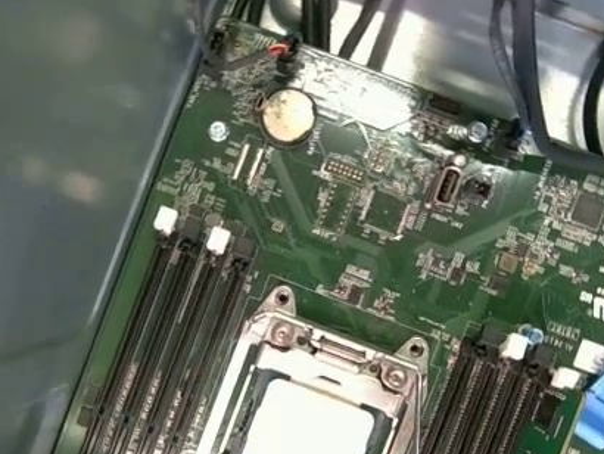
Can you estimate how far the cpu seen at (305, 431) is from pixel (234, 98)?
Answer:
13 centimeters
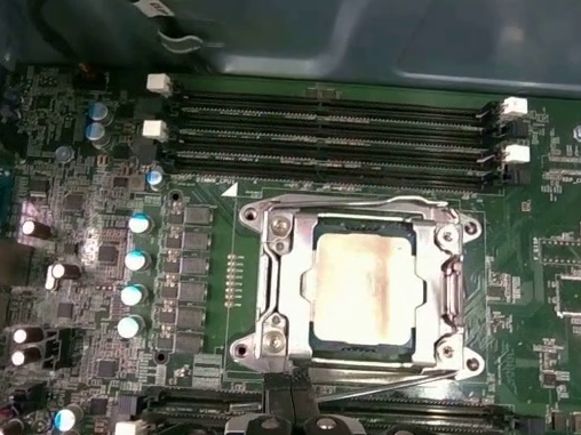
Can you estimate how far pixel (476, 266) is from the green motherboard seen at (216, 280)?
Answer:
11 centimeters
